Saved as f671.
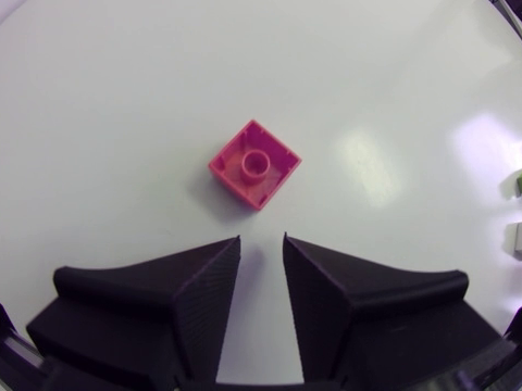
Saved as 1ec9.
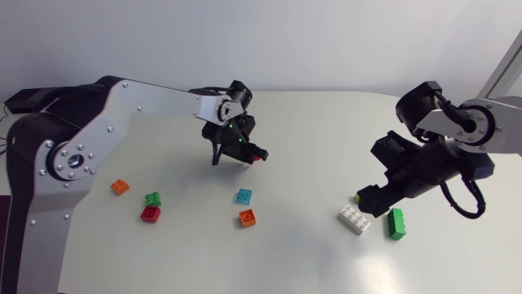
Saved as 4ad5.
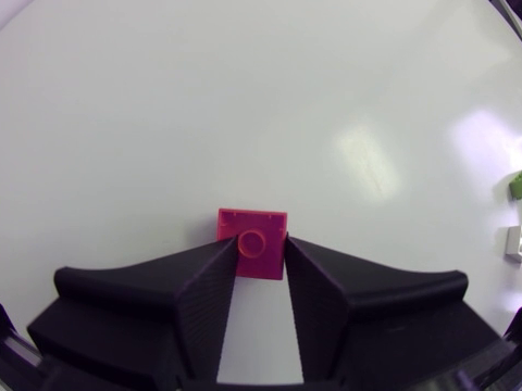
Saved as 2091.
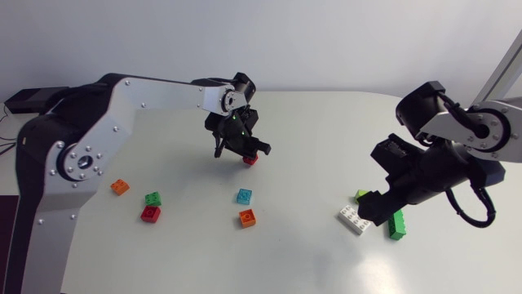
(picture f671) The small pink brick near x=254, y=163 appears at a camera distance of 11.9 cm.
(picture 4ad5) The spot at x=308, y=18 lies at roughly 16.8 cm from the camera.
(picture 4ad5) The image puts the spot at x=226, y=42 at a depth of 15.7 cm.
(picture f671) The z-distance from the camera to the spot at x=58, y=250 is 11.5 cm.
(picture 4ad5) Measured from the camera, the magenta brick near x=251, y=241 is 11.1 cm away.
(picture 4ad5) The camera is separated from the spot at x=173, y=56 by 15.2 cm.
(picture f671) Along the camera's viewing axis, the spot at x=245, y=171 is 11.1 cm out.
